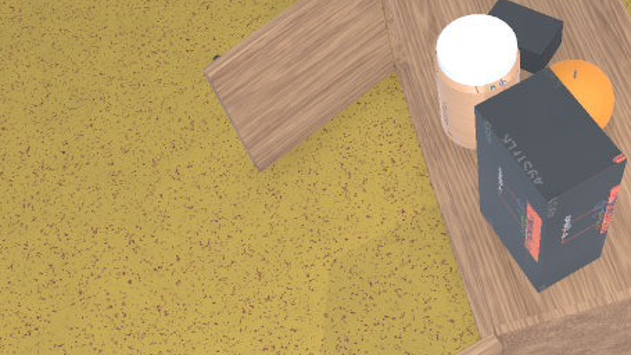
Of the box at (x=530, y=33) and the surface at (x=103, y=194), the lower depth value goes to the box at (x=530, y=33).
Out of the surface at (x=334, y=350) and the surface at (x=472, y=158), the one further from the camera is the surface at (x=334, y=350).
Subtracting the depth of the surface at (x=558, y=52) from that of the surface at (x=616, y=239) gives -121 mm.
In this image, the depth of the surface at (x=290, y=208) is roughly 1010 mm.
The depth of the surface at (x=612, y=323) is 691 mm.
